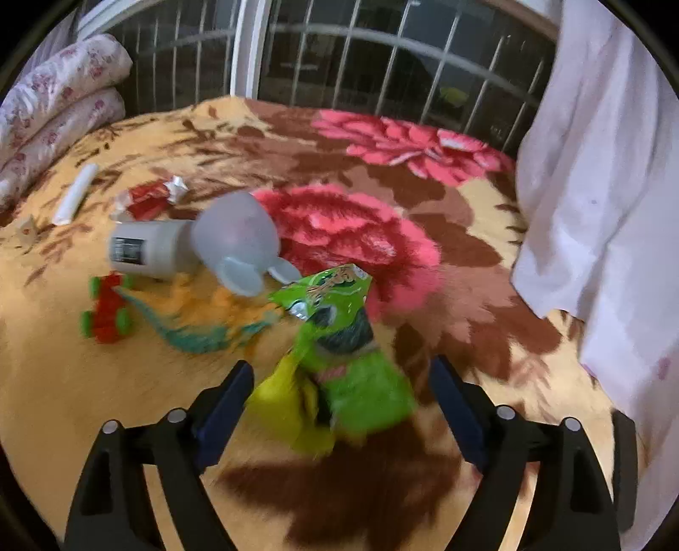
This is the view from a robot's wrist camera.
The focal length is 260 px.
(1) how far away is pixel (173, 264) from pixel (281, 116)
(in inches)
Solution: approx. 17.2 in
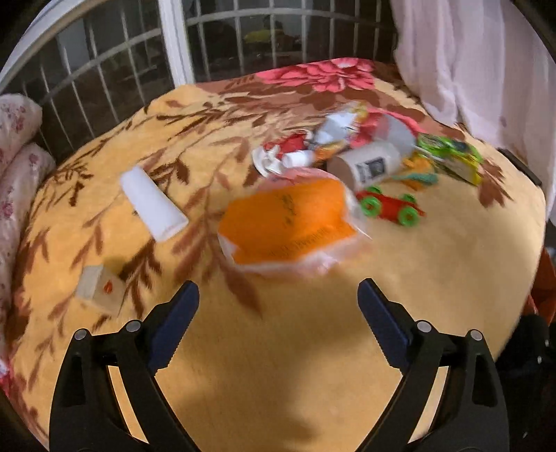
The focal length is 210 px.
(2) how far away is pixel (361, 166) from pixel (255, 312)
(in inches)
Solution: approx. 6.5 in
